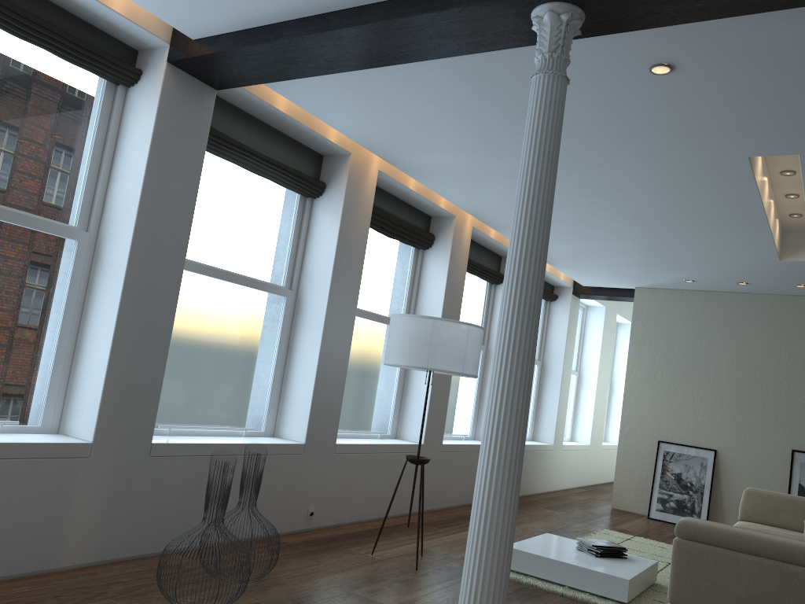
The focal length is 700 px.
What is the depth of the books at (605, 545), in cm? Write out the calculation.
Opposite edges: (576, 544), (626, 548)
True size ≈ 37.8 cm
Size in the image = √((626 − 576)² + (548 − 544)²) = 50 px
Depth = focal length × true size ÷ size in the image = 700 × 37.8 ÷ 50 = 529.2 cm
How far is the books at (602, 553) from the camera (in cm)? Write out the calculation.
Opposite edges: (577, 550), (627, 555)
True size ≈ 38.6 cm
Size in the image = √((627 − 577)² + (555 − 550)²) = 50 px
Depth = focal length × true size ÷ size in the image = 700 × 38.6 ÷ 50 = 540.4 cm
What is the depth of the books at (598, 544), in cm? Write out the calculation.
Opposite edges: (577, 544), (625, 548)
True size ≈ 37.6 cm
Size in the image = √((625 − 577)² + (548 − 544)²) = 48 px
Depth = focal length × true size ÷ size in the image = 700 × 37.6 ÷ 48 = 548.3 cm
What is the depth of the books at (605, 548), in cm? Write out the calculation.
Opposite edges: (576, 543), (627, 552)
True size ≈ 39.5 cm
Size in the image = √((627 − 576)² + (552 − 543)²) = 52 px
Depth = focal length × true size ÷ size in the image = 700 × 39.5 ÷ 52 = 531.7 cm
